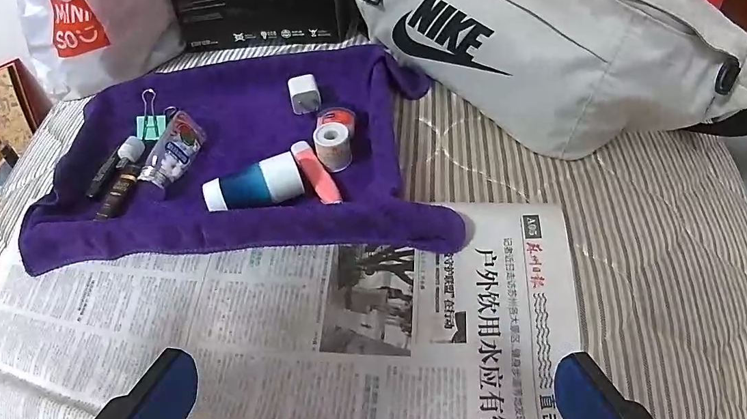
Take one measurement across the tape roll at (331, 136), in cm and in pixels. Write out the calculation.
Physical size ≈ 4.1 cm
Opposite edges: (329, 123), (337, 171)
Apparent size = √((337 − 329)² + (171 − 123)²) = 49 px
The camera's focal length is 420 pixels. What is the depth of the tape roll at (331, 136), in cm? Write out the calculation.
Depth = focal length × physical size ÷ apparent size = 420 × 4.1 ÷ 49 = 35.1 cm
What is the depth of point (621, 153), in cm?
35.7
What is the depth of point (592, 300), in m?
0.276
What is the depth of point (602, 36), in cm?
24.5
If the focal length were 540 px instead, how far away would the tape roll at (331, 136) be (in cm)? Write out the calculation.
Depth = focal length × physical size ÷ apparent size = 540 × 4.1 ÷ 49 = 45.2 cm
